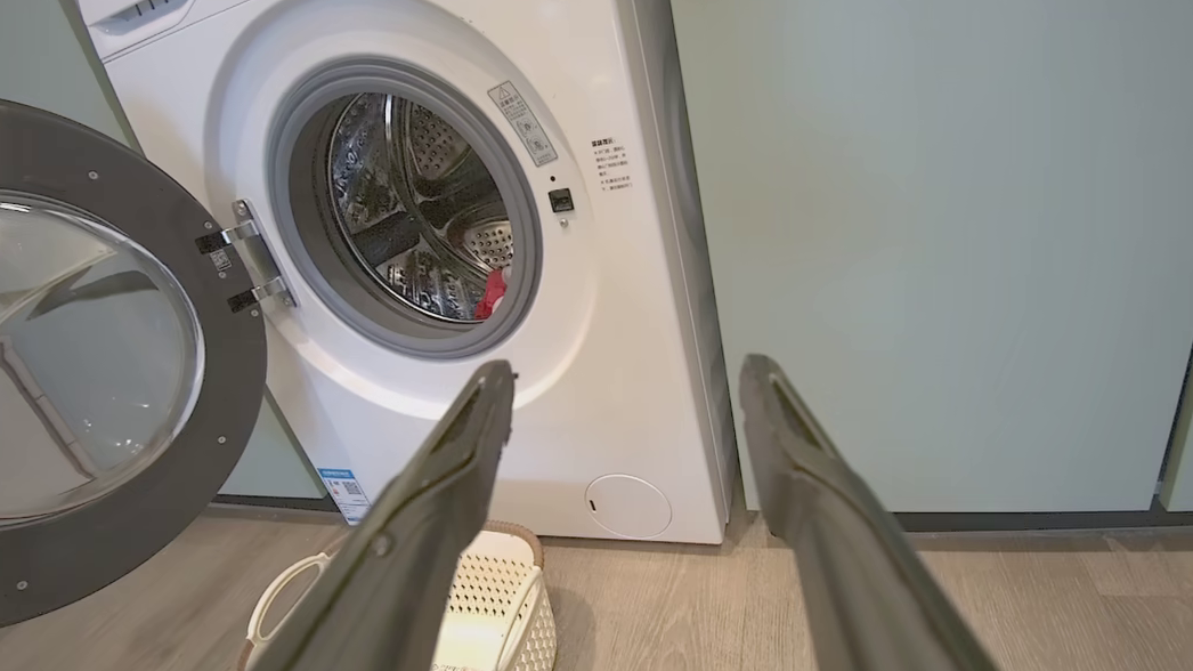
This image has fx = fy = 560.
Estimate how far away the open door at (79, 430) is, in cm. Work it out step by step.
Real size ≈ 45.1 cm
Opposite edges: (79, 123), (79, 598)
Size in pixels = 598 - 123 = 475 px
Distance = focal length · real size / size in pixels = 560 · 45.1 / 475 = 53.2 cm
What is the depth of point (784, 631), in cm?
60.4
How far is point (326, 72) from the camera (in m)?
0.55
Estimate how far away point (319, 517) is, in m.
0.98
